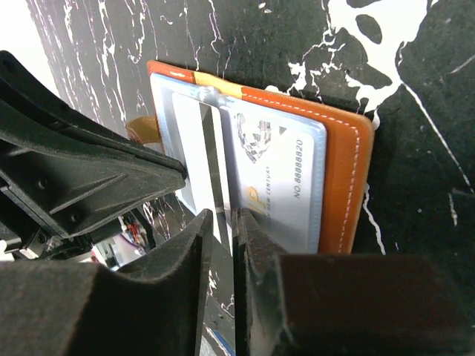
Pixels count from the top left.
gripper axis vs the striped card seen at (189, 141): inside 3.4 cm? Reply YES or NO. YES
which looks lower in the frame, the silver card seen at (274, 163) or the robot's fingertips The robot's fingertips are lower in the frame.
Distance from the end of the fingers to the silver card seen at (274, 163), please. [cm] 4.6 cm, roughly.
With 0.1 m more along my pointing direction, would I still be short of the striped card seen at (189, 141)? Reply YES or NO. NO
